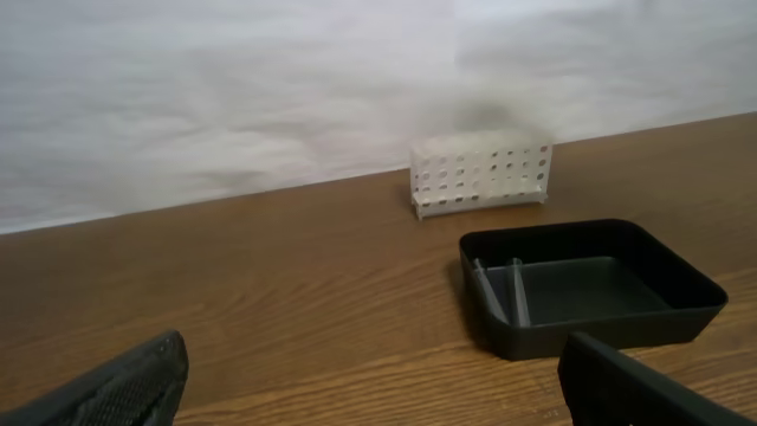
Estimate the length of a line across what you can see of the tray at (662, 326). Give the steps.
Actual size ≈ 19.1 cm
Edges: (473, 298), (704, 275)
Apparent size = √((704 - 473)² + (298 - 275)²) = 232 px
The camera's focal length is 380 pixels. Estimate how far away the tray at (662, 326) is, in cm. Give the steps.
Distance = focal length · actual size / apparent size = 380 · 19.1 / 232 = 31.3 cm
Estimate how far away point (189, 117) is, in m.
0.547
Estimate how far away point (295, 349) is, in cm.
33.1
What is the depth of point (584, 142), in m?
0.716
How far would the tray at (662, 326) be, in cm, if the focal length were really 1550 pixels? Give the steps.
Distance = focal length · actual size / apparent size = 1550 · 19.1 / 232 = 127.6 cm
